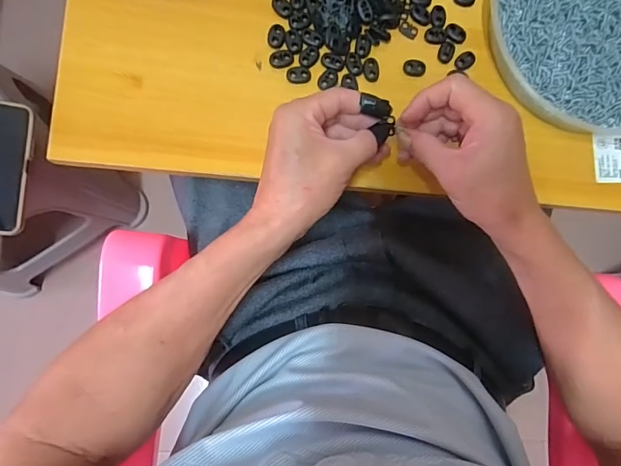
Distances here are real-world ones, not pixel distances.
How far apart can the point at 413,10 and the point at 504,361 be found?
1.171 ft

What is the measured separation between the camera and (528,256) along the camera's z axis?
0.964 feet

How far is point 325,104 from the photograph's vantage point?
0.305 meters

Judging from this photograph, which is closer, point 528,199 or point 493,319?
point 528,199

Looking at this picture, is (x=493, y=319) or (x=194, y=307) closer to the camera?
(x=194, y=307)

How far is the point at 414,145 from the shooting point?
0.319 meters

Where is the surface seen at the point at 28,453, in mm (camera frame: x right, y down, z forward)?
(-174, 138, 255)

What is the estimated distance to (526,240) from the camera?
0.289 m

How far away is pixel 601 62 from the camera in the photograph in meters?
0.386

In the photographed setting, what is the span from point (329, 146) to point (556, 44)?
26.7 cm

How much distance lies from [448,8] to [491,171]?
209 millimetres

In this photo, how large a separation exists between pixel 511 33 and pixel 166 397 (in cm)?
43.9

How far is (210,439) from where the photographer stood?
0.259 meters

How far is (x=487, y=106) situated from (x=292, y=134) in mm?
139

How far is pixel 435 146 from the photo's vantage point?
306 mm

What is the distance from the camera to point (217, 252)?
0.295m

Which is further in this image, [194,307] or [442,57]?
[442,57]

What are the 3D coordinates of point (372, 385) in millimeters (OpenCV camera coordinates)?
(48, 115, 290)

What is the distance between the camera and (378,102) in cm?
31.5

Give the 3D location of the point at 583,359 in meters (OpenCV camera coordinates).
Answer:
(0.224, 0.103, 0.301)

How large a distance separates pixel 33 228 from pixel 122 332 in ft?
2.337
